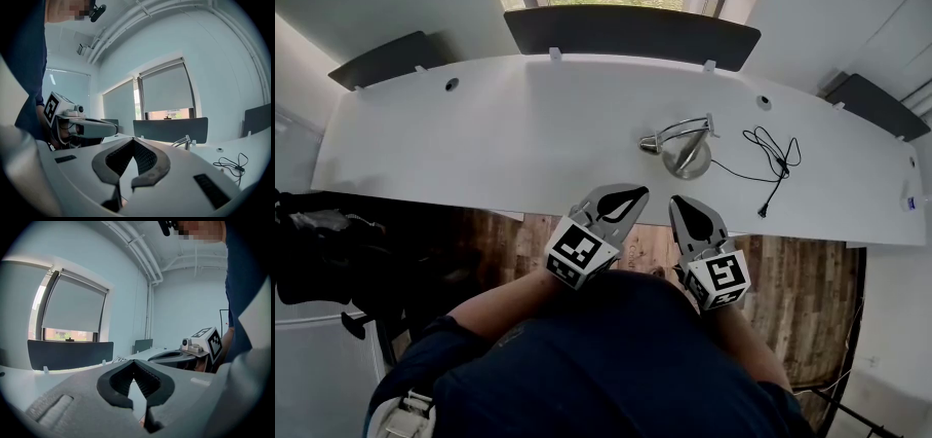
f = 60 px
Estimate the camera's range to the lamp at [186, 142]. 19.2 cm
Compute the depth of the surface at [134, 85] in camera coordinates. 114.9 cm
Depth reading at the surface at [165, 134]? 58.5 cm
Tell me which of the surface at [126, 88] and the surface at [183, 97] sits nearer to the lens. the surface at [183, 97]
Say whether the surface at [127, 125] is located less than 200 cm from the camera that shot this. yes
